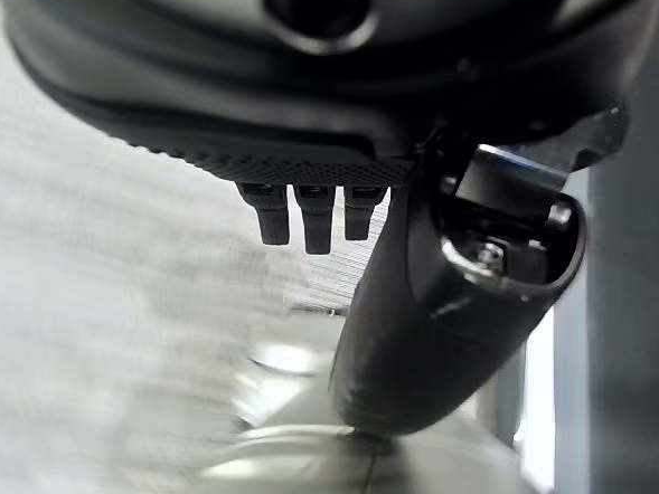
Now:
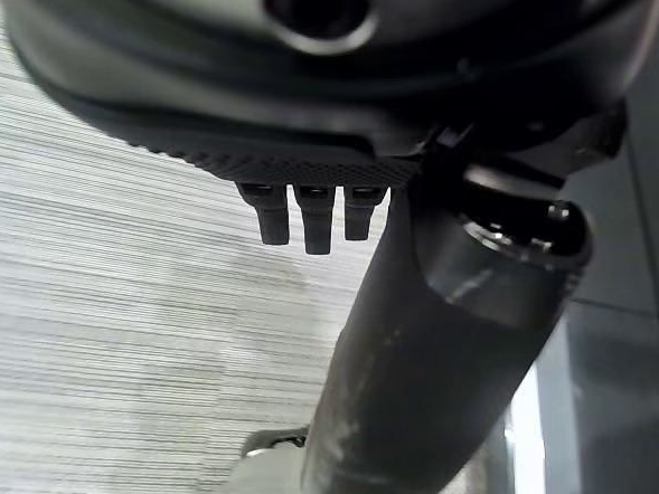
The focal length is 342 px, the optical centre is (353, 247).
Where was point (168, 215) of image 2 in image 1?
hidden
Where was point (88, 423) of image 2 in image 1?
[145, 286]
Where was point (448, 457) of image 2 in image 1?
on the gripper
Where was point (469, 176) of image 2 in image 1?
on the gripper
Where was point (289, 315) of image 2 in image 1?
hidden
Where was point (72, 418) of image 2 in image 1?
[131, 280]
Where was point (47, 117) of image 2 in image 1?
hidden
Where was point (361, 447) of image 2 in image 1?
on the gripper
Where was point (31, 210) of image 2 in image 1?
hidden
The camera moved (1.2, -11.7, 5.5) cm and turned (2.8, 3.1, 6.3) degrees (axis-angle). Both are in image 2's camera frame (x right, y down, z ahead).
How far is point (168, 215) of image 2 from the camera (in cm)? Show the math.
Same point in image 1: hidden, so can't triangulate
Depth ~ 59.0 cm
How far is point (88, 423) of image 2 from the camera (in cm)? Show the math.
Same point in image 1: (145, 286)
Lens distortion: small
Without the rotation = (145, 286) rotated by (-2.8, -3.1, -6.3) degrees = (124, 329)
Disparity in y = 329 - 423 = -94 px
Pixels from centre = 329 - 247 = 82 px
Depth = (focal length * move down - pixels from centre * move ahead) / disparity = (342 * (-11.7) - 82 * 5.5) / (-94) = (-4001.4 - 451) / (-94) = -4452.4 / (-94) = 47.4 cm
